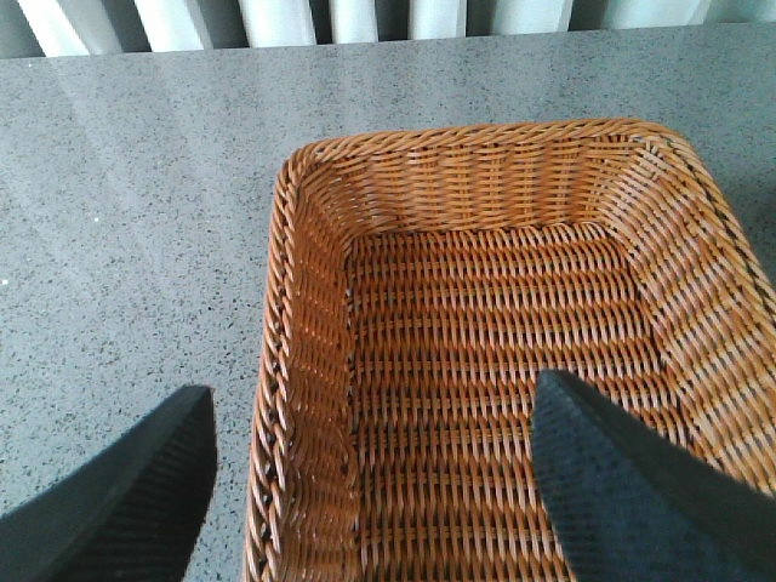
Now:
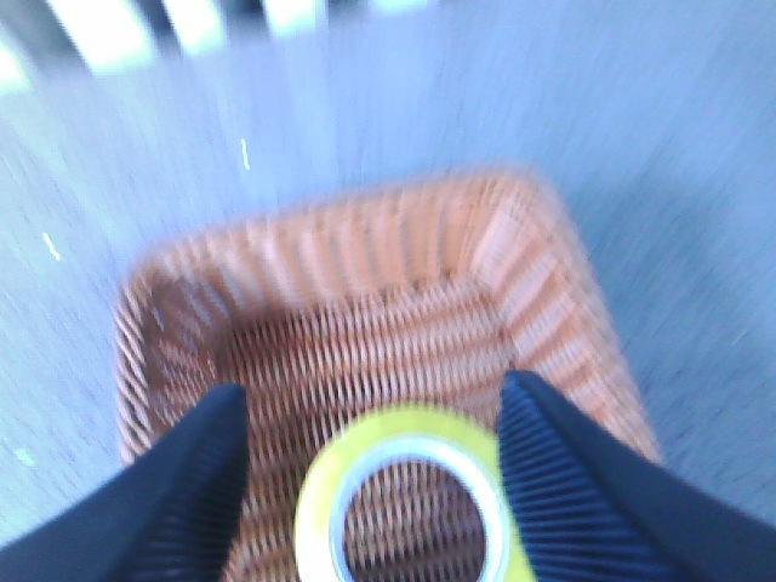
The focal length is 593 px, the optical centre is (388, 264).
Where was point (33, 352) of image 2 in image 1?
[174, 244]
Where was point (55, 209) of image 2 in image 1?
[212, 142]
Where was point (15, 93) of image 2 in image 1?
[192, 60]
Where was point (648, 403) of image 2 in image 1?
out of view
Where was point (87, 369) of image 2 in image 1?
[221, 262]
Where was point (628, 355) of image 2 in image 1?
hidden
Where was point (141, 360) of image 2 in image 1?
[291, 219]
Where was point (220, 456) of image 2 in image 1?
on the gripper
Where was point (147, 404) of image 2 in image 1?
[292, 253]
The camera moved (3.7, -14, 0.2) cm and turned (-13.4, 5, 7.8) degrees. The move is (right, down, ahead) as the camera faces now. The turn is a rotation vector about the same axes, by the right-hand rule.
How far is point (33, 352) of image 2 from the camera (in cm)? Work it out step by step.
In image 1: (174, 244)
Lens distortion: small
Corrected for the turn = (174, 244) rotated by (13.4, -5, -7.8) degrees = (95, 134)
Parallax in y = 134 − 352 = -218 px
Pixels from centre = 134 − 264 = -130 px
Depth = (focal length × move down − pixels from centre × move ahead) / parallax = (593 × (-14) − (-130) × 0.2) / (-218) = (-8302 − (-26)) / (-218) = -8276 / (-218) = 38.0 cm
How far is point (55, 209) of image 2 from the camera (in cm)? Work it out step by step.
In image 1: (212, 142)
Lens distortion: small
Corrected for the turn = (212, 142) rotated by (13.4, -5, -7.8) degrees = (111, 13)
Parallax in y = 13 − 209 = -196 px
Pixels from centre = 13 − 264 = -251 px
Depth = (focal length × move down − pixels from centre × move ahead) / parallax = (593 × (-14) − (-251) × 0.2) / (-196) = (-8302 − (-50.2)) / (-196) = -8251.8 / (-196) = 42.1 cm
